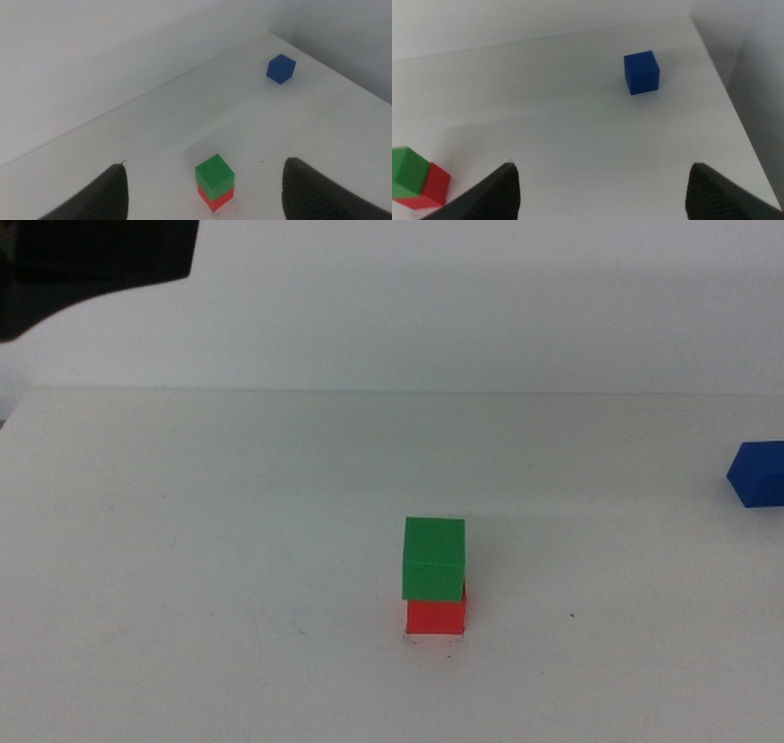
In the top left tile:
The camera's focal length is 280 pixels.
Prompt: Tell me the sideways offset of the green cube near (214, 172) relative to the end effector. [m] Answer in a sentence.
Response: The arm's lateral step to align the jaws with the green cube near (214, 172) is 0.029 m right.

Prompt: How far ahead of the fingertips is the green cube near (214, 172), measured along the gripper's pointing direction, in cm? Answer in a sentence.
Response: The axial distance from the jaws to the green cube near (214, 172) is 30.6 cm.

